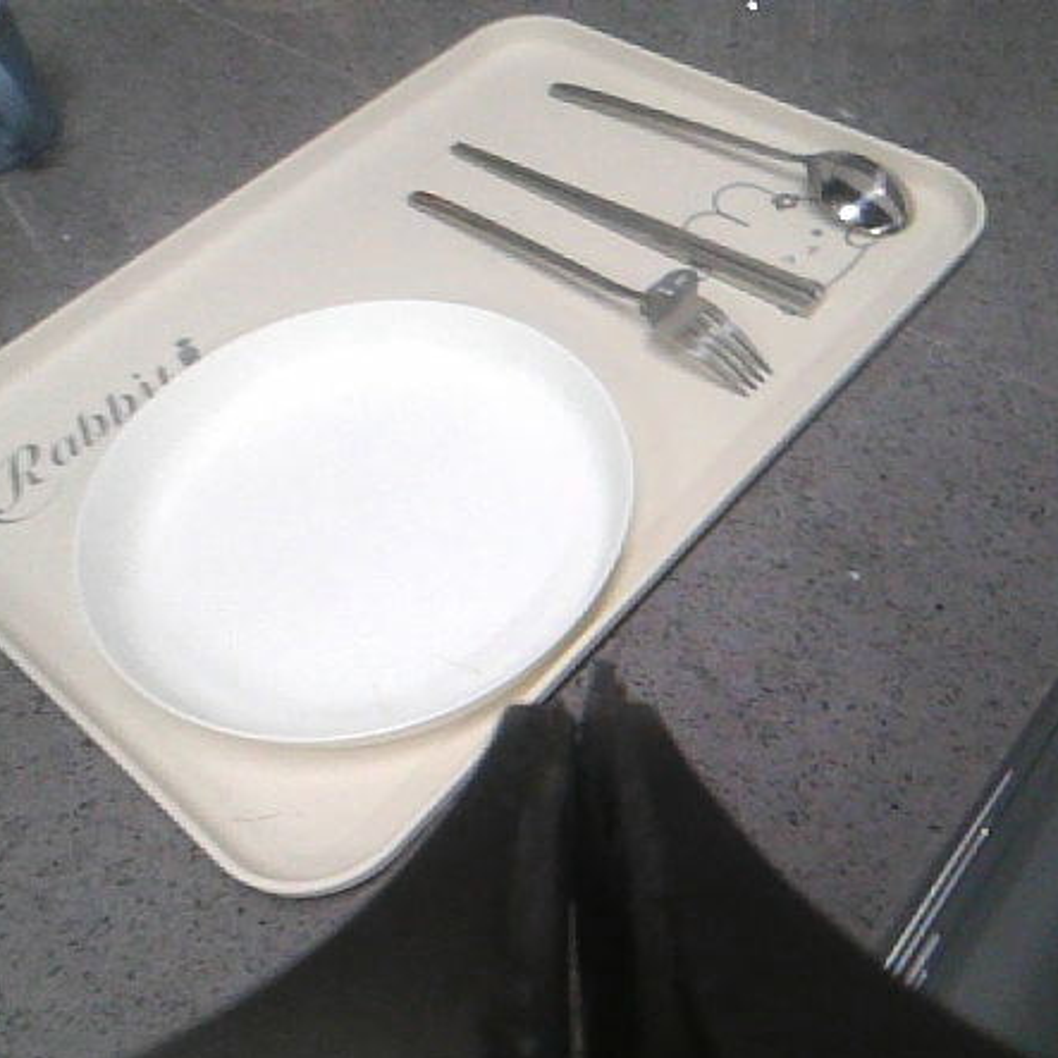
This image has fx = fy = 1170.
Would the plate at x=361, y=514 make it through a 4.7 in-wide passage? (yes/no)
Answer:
no
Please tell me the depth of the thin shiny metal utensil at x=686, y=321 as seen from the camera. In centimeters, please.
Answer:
45.1
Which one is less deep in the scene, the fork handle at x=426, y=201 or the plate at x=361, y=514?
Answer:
plate
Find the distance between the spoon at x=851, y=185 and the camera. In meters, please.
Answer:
0.483
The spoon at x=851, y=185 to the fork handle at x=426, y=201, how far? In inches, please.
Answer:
7.1
